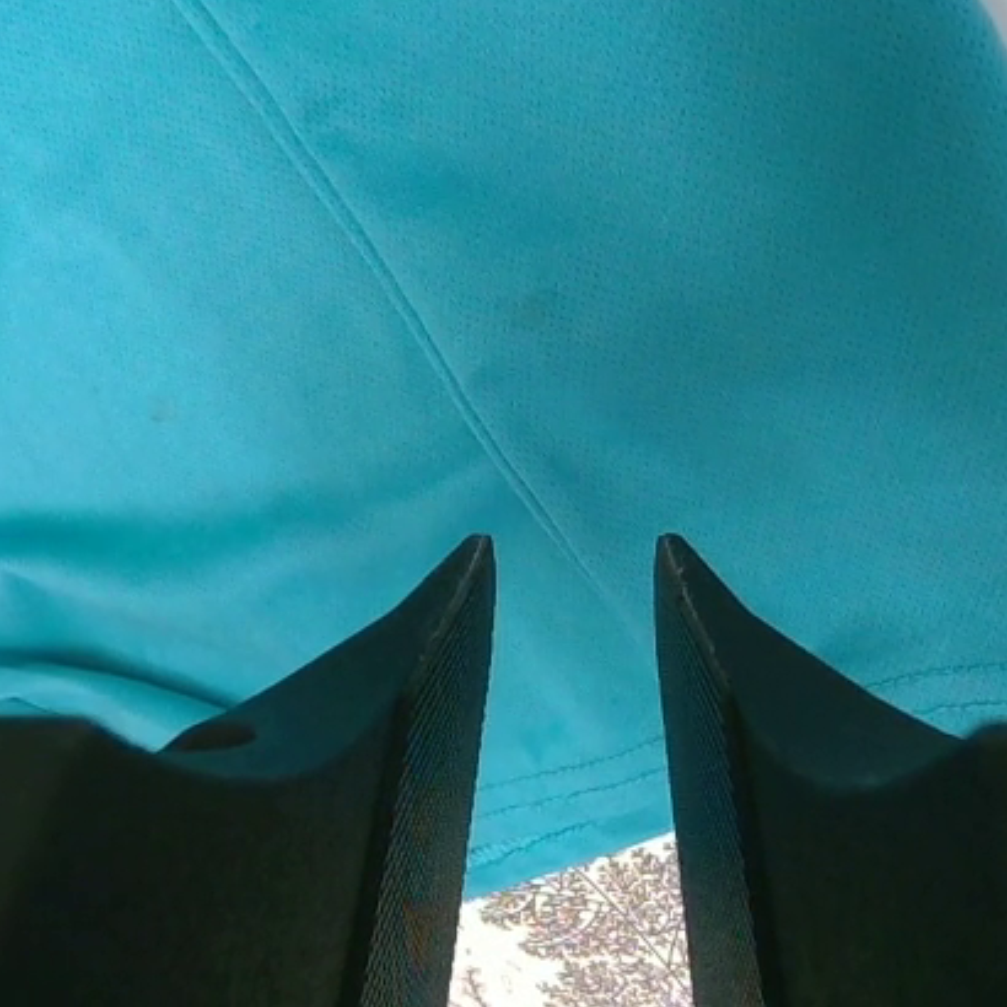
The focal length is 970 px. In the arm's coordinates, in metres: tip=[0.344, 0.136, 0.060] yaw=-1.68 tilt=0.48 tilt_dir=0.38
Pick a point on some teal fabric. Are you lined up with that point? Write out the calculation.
Teal fabric: pixel (298, 209)
Where the gripper would land: (629, 429)
Offset right in the image ≈ -0.067 m
Offset up in the image ≈ 0.040 m
Image right, in the arm's axes = (cos(yaw), sin(yaw)) = (cos(-1.68), sin(-1.68)) = (-0.109, -0.994)
Image up, in the arm's axes = (-sin(yaw), cos(yaw)) = (0.994, -0.109)
Move = offset right × image right + offset up × image up = -0.067 × (-0.109, -0.994) + 0.040 × (0.994, -0.109) = (0.047, 0.062) m
New position = tip + move = (0.344, 0.136) + (0.047, 0.062) = (0.391, 0.198) m
Distance to move = √(0.047² + 0.062²) = 0.078 m
Lined up (within 0.02 m)? 0.078 ≥ 0.02, so no
